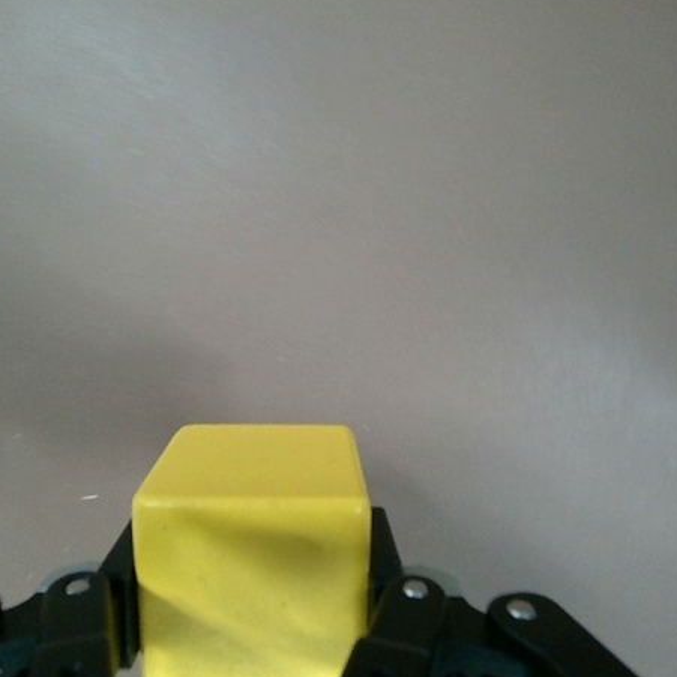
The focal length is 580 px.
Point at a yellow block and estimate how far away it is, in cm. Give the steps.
Position in the image: (251, 514)
Opposite edges: (135, 555), (368, 555)
Span in the image = 368 − 135 = 233 px
True span ≈ 4.9 cm
Depth = focal length × true span / span in the image = 580 × 4.9 / 233 = 12.2 cm
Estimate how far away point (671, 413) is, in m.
0.242
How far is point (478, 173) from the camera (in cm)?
23.3
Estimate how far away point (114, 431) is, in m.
0.237
